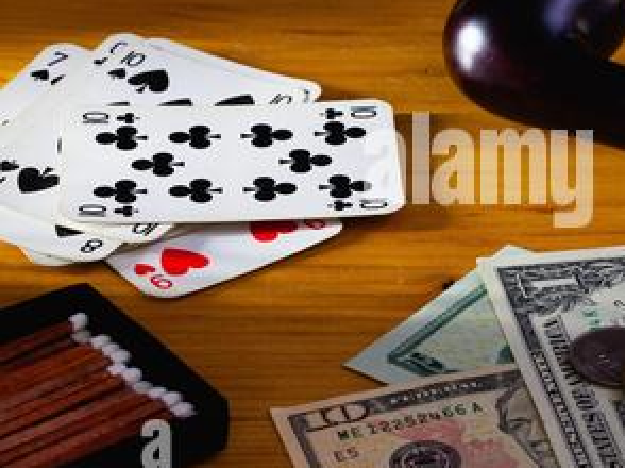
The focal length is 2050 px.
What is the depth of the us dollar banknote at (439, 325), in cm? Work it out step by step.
Opposite edges: (345, 367), (493, 308)
Actual size ≈ 3.9 cm
Size in the image = sqrt((493 - 345)^2 + (367 - 308)^2) = 159 px
Depth = focal length * actual size / size in the image = 2050 * 3.9 / 159 = 50.3 cm
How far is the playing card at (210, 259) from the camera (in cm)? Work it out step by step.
Opposite edges: (138, 290), (340, 220)
Actual size ≈ 5.5 cm
Size in the image = sqrt((340 - 138)^2 + (290 - 220)^2) = 214 px
Depth = focal length * actual size / size in the image = 2050 * 5.5 / 214 = 52.7 cm
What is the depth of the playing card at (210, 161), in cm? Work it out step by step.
Opposite edges: (59, 167), (401, 158)
Actual size ≈ 9.2 cm
Size in the image = sqrt((401 - 59)^2 + (167 - 158)^2) = 342 px
Depth = focal length * actual size / size in the image = 2050 * 9.2 / 342 = 55.1 cm
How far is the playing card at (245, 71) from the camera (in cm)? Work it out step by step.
Opposite edges: (148, 42), (321, 94)
Actual size ≈ 5.3 cm
Size in the image = sqrt((321 - 148)^2 + (94 - 42)^2) = 181 px
Depth = focal length * actual size / size in the image = 2050 * 5.3 / 181 = 60.0 cm
